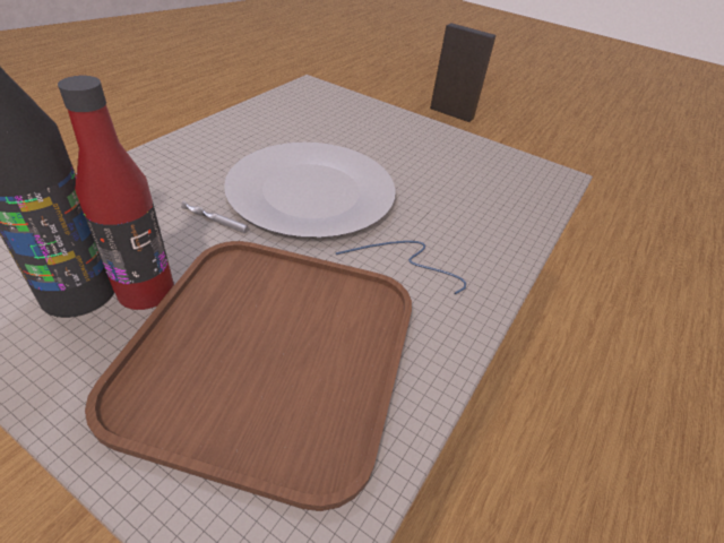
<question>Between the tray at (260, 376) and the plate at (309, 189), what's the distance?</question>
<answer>Just about 32.6 cm.</answer>
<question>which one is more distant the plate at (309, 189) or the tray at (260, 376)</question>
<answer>The plate sits farther back.</answer>
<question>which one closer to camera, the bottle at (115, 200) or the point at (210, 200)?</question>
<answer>The bottle at (115, 200), by the look of it.</answer>
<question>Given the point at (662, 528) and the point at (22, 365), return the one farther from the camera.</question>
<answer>The point at (662, 528), by depth.</answer>
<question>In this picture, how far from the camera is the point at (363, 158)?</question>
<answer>Around 74.9 cm.</answer>
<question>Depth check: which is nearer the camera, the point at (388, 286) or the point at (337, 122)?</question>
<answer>The point at (388, 286) is in front.</answer>
